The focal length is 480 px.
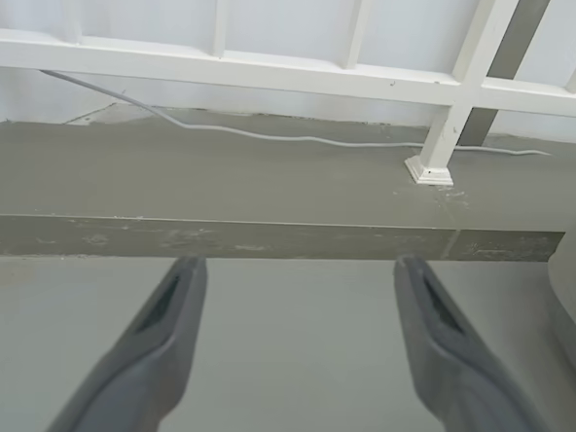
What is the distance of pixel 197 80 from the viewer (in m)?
0.689

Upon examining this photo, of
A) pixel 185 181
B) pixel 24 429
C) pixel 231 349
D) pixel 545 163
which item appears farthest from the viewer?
pixel 545 163

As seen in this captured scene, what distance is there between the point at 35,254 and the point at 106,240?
0.343 ft

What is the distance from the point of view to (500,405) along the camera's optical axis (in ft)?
0.236

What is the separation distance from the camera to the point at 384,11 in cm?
92.1

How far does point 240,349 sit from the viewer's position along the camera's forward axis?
0.620 meters

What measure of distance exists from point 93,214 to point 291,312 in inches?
12.24

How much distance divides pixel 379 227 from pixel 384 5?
1.471ft

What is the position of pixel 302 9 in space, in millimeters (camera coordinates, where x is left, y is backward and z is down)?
(-27, -904, -384)

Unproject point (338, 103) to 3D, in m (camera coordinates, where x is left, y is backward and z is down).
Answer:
(-0.104, -1.002, -0.233)

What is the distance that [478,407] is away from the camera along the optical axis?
0.240 feet

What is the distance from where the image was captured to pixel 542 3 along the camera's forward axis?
88.3 cm

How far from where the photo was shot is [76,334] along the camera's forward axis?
599 mm

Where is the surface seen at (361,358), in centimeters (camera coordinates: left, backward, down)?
(-10.0, -63.6, 19.3)

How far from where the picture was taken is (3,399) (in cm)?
52.0

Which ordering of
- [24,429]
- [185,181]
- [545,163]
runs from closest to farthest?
1. [24,429]
2. [185,181]
3. [545,163]

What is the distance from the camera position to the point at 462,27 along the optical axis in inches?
38.12

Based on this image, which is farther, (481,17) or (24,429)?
(481,17)

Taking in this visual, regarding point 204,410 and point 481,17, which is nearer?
point 204,410

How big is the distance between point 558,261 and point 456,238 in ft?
0.551

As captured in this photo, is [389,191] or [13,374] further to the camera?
[389,191]

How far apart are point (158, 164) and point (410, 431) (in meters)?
0.546

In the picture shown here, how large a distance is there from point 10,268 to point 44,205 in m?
0.102
